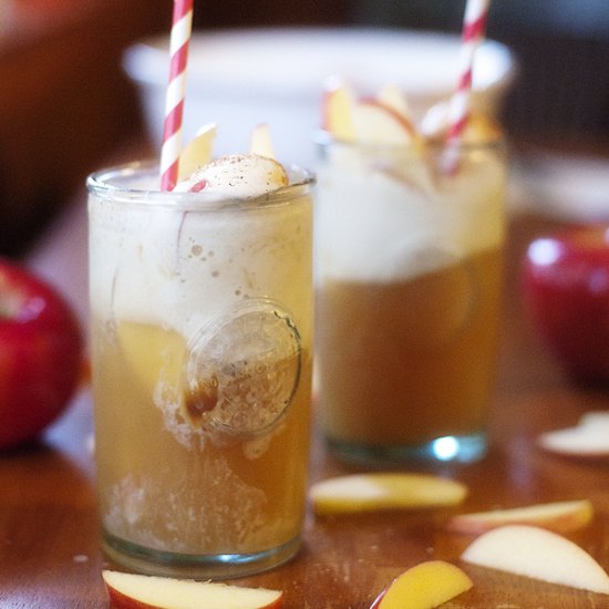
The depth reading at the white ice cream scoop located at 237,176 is 0.561 metres.
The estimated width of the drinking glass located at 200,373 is 0.075 metres.
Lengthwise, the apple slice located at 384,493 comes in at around 0.061 metres.
